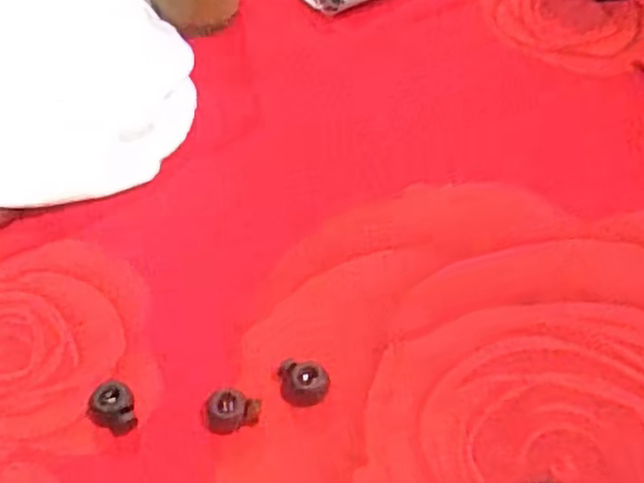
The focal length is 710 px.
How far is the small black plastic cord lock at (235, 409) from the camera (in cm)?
25.8
